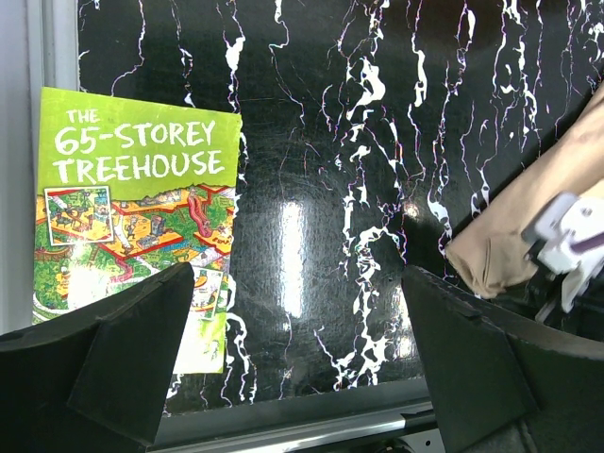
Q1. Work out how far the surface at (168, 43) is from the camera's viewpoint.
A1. 27.8 centimeters

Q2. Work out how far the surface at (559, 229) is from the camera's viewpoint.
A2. 24.1 centimeters

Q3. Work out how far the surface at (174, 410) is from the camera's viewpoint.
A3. 30.5 centimeters

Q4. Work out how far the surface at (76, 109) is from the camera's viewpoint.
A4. 24.1 centimeters

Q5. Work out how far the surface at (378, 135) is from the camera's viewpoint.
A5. 34.2 centimeters

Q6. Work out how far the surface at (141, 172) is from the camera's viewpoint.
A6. 25.6 centimeters

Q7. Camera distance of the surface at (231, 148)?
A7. 26.9 centimeters

